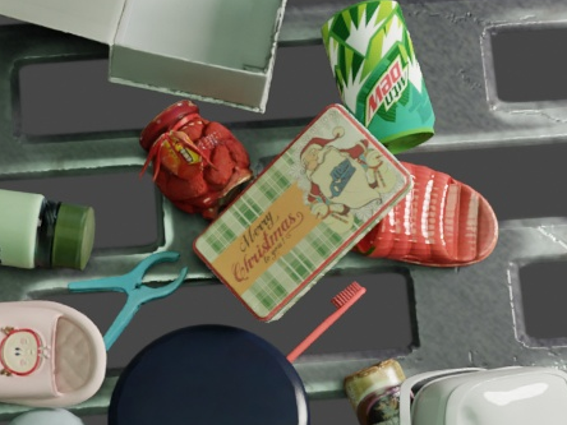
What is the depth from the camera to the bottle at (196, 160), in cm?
117.6
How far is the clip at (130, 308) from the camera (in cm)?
119.4
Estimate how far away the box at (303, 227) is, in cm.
115.4
